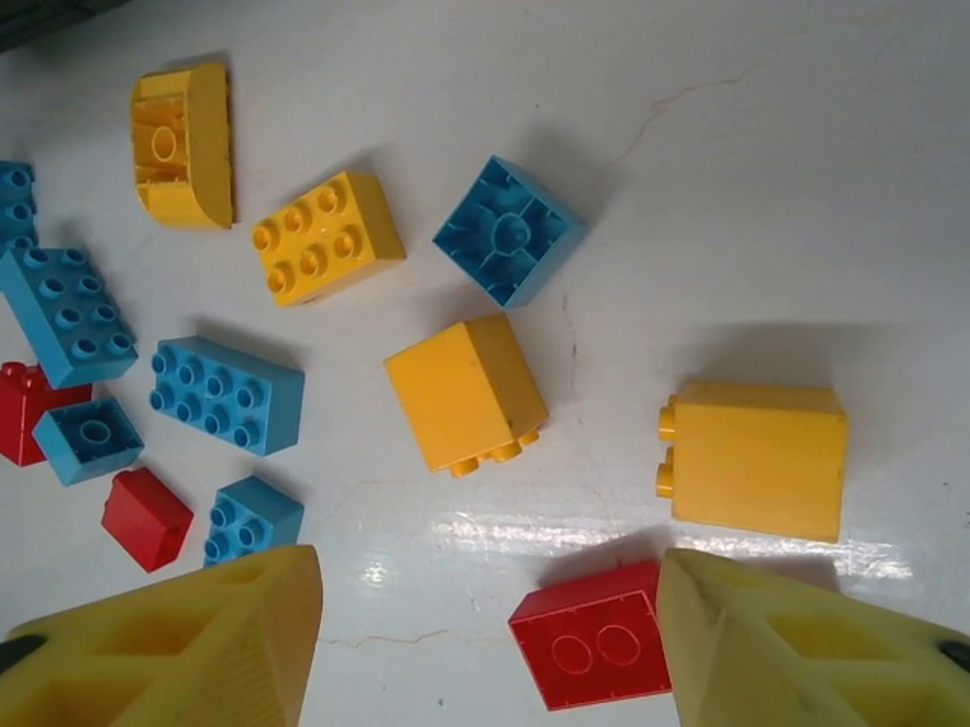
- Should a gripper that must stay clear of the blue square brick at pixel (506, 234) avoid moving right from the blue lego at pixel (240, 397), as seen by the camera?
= yes
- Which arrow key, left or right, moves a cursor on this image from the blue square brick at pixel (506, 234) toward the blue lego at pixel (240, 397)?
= left
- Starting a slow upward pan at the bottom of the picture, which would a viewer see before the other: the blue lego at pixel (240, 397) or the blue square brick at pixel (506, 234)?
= the blue lego
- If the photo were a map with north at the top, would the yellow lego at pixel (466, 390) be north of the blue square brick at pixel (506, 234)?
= no
